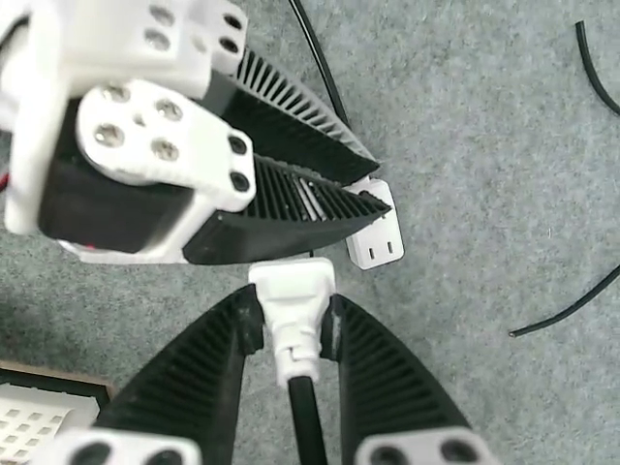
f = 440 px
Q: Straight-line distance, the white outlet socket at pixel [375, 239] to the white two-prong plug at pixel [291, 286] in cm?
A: They're about 14.5 centimetres apart.
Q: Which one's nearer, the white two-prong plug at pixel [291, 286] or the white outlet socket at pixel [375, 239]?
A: Should be the white two-prong plug.
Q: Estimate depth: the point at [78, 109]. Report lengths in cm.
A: Close to 8.1 centimetres.
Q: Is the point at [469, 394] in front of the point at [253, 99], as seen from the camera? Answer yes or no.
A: no
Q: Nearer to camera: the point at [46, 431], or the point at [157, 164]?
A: The point at [157, 164] is closest.
